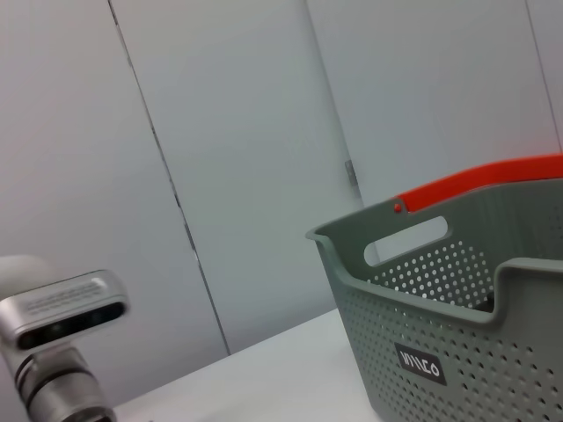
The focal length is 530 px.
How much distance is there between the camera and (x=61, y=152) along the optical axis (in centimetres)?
83.4

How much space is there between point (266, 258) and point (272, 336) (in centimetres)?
13.4

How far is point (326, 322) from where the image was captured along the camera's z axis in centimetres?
83.9

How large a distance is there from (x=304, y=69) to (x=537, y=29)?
43.7cm

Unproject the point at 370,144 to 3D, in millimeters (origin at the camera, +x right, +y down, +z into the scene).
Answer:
(134, -110, 851)

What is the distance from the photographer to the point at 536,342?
28.2 cm

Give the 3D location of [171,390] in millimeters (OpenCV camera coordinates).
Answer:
(-168, 258, 779)

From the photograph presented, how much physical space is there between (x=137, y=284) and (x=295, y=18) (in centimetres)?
51.3

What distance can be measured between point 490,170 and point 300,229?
0.387 m

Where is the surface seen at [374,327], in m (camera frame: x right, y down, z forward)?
(0.074, 0.097, 0.450)

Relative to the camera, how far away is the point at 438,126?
2.309 ft

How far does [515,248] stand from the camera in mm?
604

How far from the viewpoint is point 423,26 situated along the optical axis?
67.5cm

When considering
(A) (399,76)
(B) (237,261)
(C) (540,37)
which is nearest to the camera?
(C) (540,37)

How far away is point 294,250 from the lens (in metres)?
0.923

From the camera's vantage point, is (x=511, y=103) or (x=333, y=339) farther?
(x=333, y=339)

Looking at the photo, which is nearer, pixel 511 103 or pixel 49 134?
pixel 511 103

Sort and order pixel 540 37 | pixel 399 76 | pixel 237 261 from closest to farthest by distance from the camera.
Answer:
1. pixel 540 37
2. pixel 399 76
3. pixel 237 261

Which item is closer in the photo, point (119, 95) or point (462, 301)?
point (462, 301)

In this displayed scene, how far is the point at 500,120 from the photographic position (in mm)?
610

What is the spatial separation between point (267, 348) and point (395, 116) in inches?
15.53

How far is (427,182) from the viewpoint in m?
0.760
